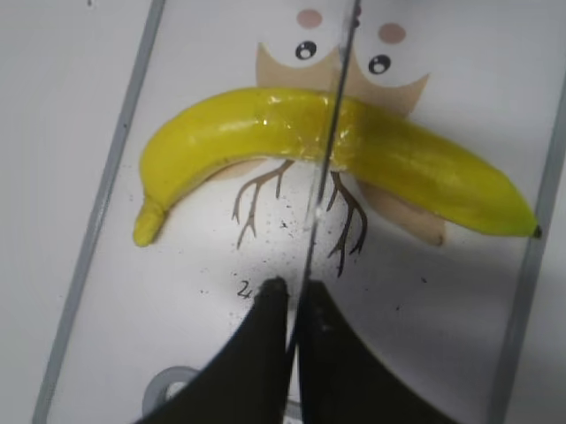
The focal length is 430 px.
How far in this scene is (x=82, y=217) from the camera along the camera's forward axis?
24.1 centimetres

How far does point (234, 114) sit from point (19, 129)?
14.1 cm

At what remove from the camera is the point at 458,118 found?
0.213m

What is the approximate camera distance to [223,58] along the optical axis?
0.231 metres

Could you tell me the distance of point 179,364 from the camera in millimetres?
224

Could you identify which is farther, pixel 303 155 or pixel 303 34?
pixel 303 34

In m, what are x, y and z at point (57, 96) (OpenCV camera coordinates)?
(-0.129, -0.058, 0.248)

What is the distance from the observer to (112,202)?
0.768 ft

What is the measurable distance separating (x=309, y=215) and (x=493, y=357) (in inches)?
4.29

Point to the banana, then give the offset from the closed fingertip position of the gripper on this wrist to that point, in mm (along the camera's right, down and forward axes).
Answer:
[266,132], offset (-11, -62, 73)

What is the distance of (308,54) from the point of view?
8.83 inches

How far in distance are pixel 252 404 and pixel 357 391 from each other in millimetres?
17

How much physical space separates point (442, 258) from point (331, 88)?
100 mm

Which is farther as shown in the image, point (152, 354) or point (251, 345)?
point (152, 354)

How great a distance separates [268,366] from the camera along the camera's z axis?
0.077 meters

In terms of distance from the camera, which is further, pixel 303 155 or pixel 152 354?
pixel 152 354

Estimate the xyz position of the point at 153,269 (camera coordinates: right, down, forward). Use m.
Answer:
(-0.069, 0.038, 0.229)

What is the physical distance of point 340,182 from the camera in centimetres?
21.8
